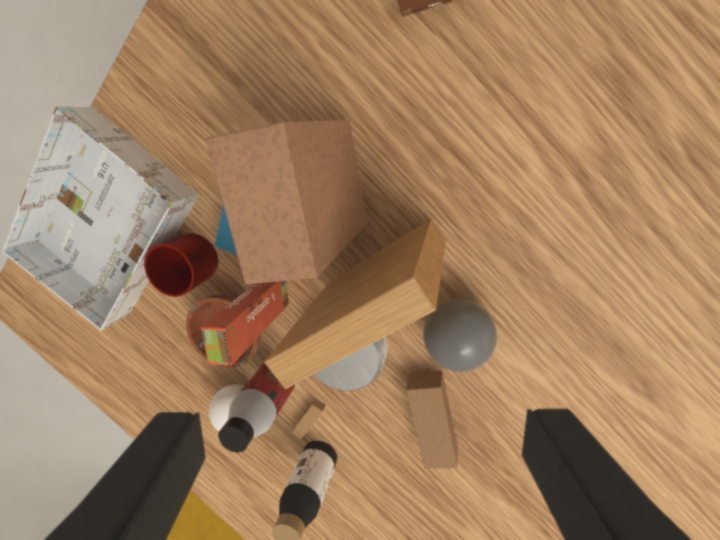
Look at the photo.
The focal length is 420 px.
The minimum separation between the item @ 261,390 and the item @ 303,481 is 7.6 centimetres.
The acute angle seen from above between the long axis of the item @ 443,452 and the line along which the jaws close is 77°.
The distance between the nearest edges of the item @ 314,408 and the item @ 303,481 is 1.4 centimetres.
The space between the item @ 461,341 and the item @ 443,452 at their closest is 2.9 centimetres.
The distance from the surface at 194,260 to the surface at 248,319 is 9.8 centimetres.
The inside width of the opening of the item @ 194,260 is 5.1 centimetres.
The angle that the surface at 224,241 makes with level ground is 0°.
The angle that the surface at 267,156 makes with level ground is 0°.
